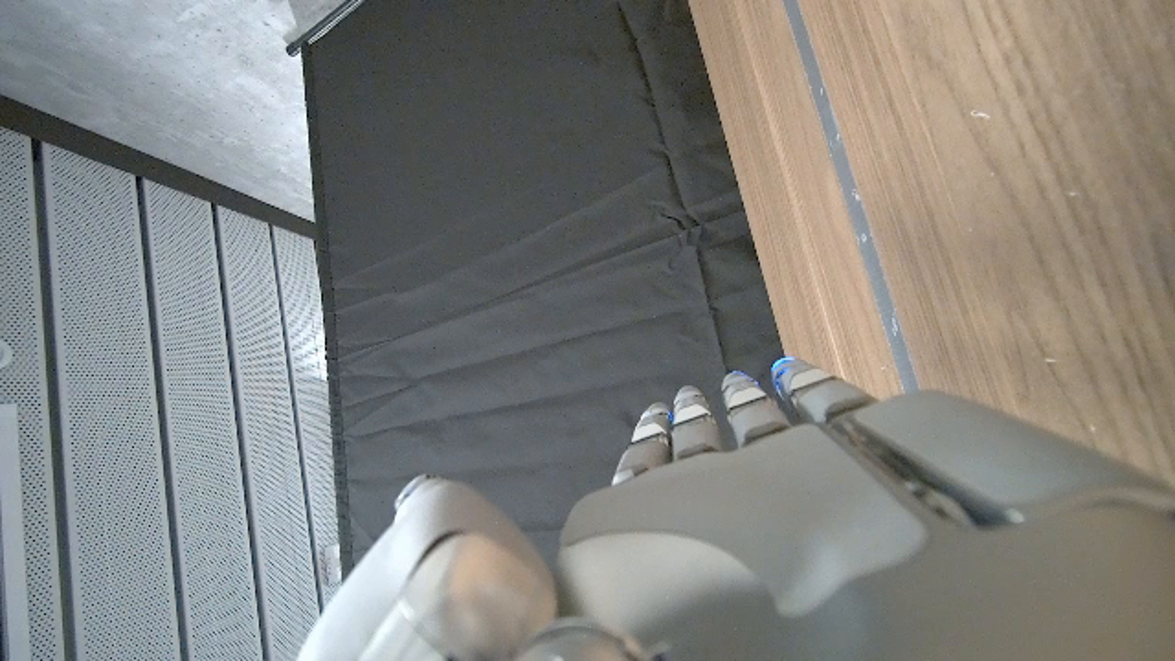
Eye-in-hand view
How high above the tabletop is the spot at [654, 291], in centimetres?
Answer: Measured up from the tabletop, the spot at [654, 291] is at 13.2 centimeters.
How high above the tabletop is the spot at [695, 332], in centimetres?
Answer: Relative to the tabletop, the height of the spot at [695, 332] is 8.7 centimeters.
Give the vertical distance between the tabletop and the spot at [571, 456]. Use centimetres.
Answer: Relative to the tabletop, the height of the spot at [571, 456] is 32.6 centimeters.
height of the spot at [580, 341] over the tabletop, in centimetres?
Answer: Relative to the tabletop, the height of the spot at [580, 341] is 27.1 centimeters.
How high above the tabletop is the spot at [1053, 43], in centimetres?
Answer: Measured up from the tabletop, the spot at [1053, 43] is at 0.0 centimeters.
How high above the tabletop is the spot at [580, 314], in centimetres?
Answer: Measured up from the tabletop, the spot at [580, 314] is at 26.0 centimeters.
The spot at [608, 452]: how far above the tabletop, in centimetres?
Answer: Relative to the tabletop, the height of the spot at [608, 452] is 26.2 centimeters.
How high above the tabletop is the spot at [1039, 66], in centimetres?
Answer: The spot at [1039, 66] is 0.0 centimeters above the tabletop.
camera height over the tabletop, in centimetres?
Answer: The lens's height over the tabletop is 11.9 centimeters.
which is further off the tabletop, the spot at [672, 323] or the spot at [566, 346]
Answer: The one that's higher is the spot at [566, 346].
